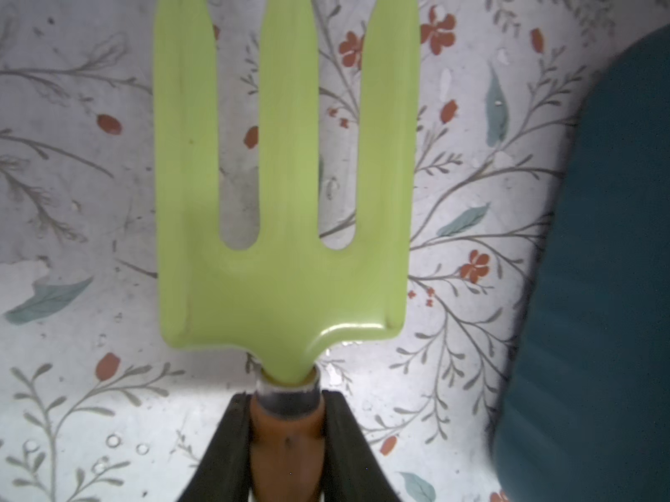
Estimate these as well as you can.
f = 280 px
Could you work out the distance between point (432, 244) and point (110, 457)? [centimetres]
Around 15.4 centimetres, point to point.
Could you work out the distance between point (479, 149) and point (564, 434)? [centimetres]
Around 11.0 centimetres, point to point.
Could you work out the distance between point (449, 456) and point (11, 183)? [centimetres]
Around 21.3 centimetres, point to point.
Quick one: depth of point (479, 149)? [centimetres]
Approximately 12.7 centimetres.
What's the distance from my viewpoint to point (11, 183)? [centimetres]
Roughly 7.7 centimetres.
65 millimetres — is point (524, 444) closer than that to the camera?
No
